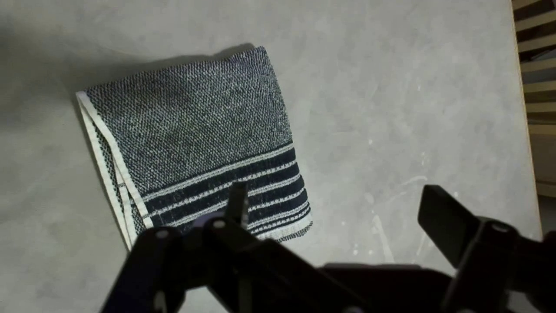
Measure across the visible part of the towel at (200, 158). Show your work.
Physical size ~ 22.5 cm
Opposite edges: (103, 183), (291, 136)
Size in the image = sqrt((291 - 103)**2 + (183 - 136)**2) = 194 px
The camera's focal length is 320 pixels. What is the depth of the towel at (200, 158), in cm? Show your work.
Distance from the camera = focal length * physical size / size in the image = 320 * 22.5 / 194 = 37.1 cm
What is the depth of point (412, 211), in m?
0.54
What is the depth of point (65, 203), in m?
0.34
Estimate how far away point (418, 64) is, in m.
0.51
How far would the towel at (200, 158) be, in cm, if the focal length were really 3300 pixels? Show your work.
Distance from the camera = focal length * physical size / size in the image = 3300 * 22.5 / 194 = 382.7 cm
